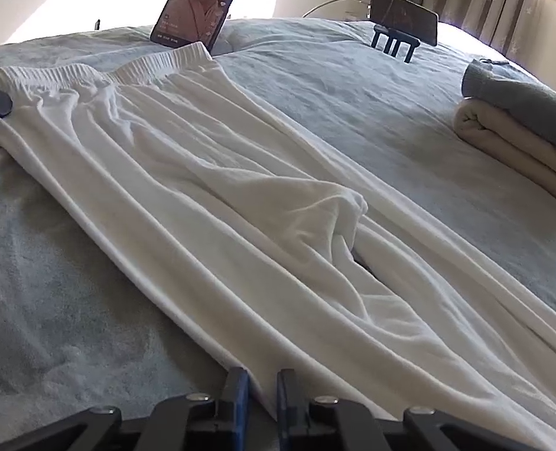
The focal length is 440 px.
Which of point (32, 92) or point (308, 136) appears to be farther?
point (308, 136)

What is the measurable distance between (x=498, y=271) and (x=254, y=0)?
1619mm

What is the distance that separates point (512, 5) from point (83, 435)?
101.42 inches

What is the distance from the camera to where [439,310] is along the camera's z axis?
0.208m

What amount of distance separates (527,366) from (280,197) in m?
0.163

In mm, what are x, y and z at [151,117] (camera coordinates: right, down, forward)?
(-91, -80, 307)

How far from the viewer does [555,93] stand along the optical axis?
1.337 feet

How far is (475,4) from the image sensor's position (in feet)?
6.660

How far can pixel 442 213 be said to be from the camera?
31.2 centimetres

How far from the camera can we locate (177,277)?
0.185 metres

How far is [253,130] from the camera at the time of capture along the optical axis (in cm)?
32.2

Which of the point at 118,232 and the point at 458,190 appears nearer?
the point at 118,232

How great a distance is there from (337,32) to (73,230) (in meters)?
0.711

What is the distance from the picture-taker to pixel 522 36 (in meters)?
1.975

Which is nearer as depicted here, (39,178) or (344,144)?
(39,178)

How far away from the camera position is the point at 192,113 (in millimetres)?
323

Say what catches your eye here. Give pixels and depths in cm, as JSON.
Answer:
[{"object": "white trousers", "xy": [260, 212], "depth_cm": 23.6}]

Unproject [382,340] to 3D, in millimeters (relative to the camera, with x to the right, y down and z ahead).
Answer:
(41, 44, 163)
